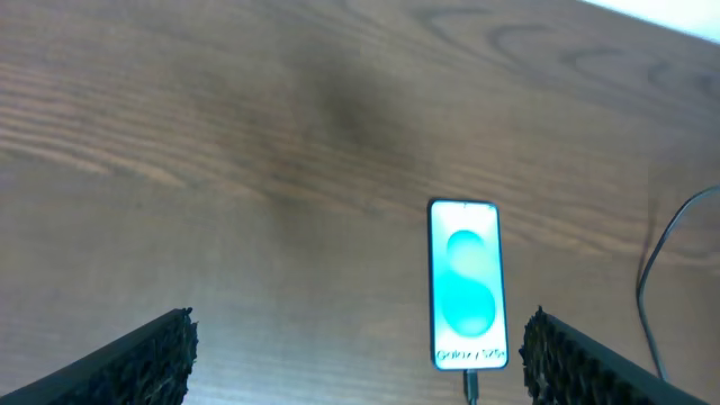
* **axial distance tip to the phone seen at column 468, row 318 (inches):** 7.5
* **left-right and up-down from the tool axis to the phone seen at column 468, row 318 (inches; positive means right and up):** 3.9, -7.0
